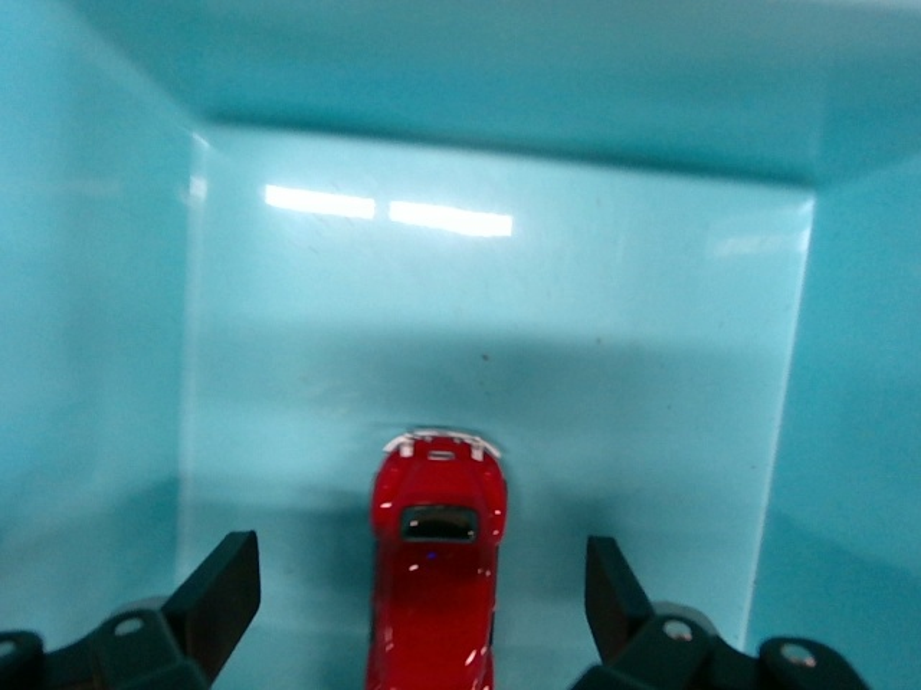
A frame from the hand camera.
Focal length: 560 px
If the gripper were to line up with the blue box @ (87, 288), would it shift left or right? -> Left, judging by the image.
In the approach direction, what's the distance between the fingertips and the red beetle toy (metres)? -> 0.009 m ahead.
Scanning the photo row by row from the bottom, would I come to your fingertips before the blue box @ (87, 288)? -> Yes.
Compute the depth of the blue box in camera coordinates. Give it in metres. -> I'd estimate 0.146 m.
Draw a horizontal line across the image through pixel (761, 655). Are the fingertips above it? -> Yes.
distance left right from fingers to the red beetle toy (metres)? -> 0.002 m to the right, approximately.
